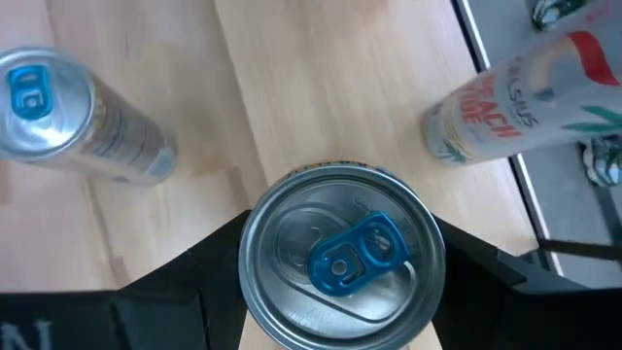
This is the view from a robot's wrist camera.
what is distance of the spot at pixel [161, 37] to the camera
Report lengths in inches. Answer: 11.0 inches.
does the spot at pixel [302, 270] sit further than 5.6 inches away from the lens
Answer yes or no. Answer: No.
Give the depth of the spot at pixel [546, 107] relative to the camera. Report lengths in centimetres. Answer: 14.3 centimetres.
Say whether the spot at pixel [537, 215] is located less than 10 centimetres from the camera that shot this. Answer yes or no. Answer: No.
